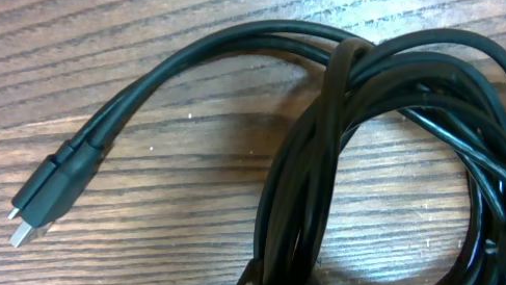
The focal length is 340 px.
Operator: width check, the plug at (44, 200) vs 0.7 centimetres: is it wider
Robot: yes
